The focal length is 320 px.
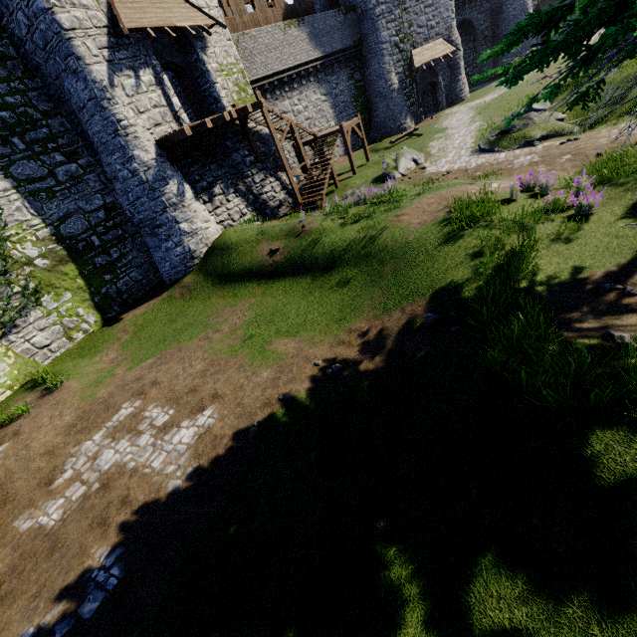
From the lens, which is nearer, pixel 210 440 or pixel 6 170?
pixel 210 440

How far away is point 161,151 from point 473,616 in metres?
17.8

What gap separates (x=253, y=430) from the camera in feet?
22.0

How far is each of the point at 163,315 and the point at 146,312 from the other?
1077 mm

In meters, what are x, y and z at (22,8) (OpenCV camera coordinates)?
(-10.66, -11.16, 11.46)

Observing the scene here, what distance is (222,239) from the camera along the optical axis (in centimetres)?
1561

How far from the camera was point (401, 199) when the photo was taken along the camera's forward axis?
1327 cm

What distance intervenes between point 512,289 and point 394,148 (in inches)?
949

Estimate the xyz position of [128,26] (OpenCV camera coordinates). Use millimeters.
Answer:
(-7520, -11587, 12633)

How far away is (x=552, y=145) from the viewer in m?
14.0

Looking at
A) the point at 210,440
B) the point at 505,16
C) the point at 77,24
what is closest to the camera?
the point at 210,440

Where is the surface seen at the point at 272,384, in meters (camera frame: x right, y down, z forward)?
(-1.14, 1.63, 7.83)

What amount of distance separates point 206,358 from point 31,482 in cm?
500

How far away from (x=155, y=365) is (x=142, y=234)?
8078 mm

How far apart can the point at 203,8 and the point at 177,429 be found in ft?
68.5

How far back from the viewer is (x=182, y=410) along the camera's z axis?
8234 millimetres

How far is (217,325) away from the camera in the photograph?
39.5ft

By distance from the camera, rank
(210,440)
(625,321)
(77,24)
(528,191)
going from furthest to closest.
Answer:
(77,24)
(528,191)
(210,440)
(625,321)

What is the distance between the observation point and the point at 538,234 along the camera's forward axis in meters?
7.97

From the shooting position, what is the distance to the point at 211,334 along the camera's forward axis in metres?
11.6

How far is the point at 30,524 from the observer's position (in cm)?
683

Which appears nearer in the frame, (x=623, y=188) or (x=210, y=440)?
(x=210, y=440)

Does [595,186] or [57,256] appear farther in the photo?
[57,256]
